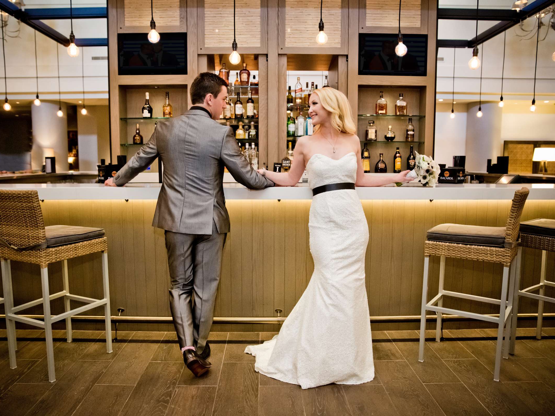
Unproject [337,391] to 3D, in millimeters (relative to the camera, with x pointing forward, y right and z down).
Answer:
(2258, 344, 1060)

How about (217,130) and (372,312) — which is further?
(372,312)

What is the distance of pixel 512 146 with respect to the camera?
38.2 feet

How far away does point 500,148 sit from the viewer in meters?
11.2

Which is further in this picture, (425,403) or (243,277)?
(243,277)

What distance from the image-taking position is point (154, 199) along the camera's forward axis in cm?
276

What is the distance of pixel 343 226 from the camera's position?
2339mm

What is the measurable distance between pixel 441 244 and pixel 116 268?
239 cm

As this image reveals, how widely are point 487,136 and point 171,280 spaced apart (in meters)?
10.6

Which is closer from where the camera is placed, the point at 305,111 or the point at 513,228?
the point at 513,228

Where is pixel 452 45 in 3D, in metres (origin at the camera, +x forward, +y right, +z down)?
(6.91, 3.06, -2.85)

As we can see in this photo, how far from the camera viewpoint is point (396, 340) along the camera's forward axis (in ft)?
9.73

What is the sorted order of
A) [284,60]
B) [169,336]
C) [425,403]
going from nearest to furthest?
[425,403], [169,336], [284,60]

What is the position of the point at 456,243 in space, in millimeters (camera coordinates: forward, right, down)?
(2523, 1146, 228)

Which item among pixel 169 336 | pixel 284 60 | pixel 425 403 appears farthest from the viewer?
pixel 284 60

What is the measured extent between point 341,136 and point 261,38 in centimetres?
218

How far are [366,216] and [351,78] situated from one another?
1.86 m

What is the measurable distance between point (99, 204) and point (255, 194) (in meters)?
1.28

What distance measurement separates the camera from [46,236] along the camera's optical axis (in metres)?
2.35

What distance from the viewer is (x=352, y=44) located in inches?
162

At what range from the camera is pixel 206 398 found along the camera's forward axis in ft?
7.09

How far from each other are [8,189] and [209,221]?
149 centimetres

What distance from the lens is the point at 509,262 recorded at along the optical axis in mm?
2411
